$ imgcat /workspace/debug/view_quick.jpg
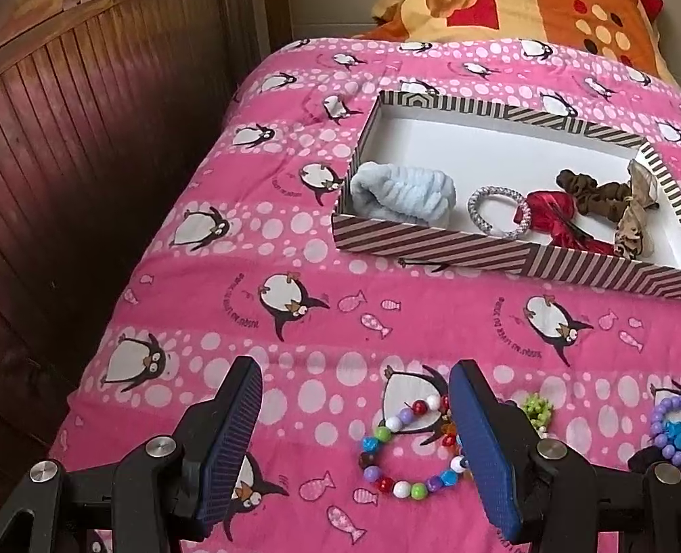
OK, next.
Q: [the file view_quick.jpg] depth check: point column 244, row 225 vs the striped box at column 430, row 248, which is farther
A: point column 244, row 225
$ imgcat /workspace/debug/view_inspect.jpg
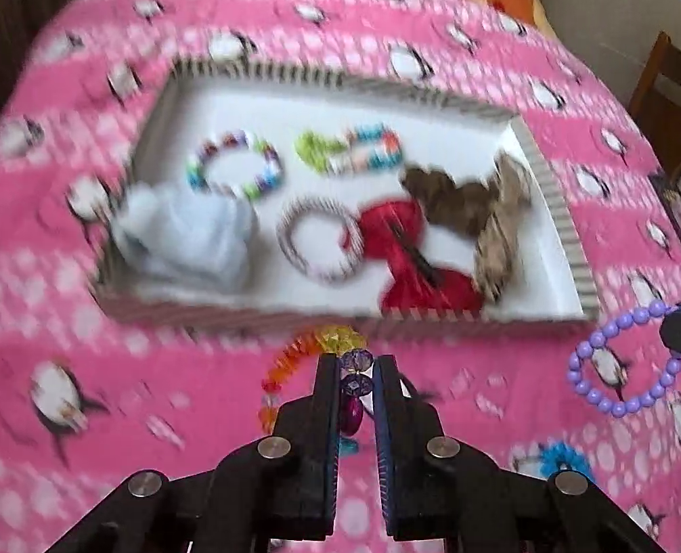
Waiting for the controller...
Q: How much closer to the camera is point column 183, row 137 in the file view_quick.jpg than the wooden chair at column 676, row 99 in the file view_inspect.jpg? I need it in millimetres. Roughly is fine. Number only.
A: 300
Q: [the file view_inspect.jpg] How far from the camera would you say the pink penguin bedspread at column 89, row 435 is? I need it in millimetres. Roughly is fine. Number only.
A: 185
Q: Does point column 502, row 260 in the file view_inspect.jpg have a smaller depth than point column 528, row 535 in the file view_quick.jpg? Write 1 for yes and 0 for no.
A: 0
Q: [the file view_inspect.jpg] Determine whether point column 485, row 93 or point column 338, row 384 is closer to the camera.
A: point column 338, row 384
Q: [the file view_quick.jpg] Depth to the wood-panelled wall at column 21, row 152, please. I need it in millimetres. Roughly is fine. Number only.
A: 286
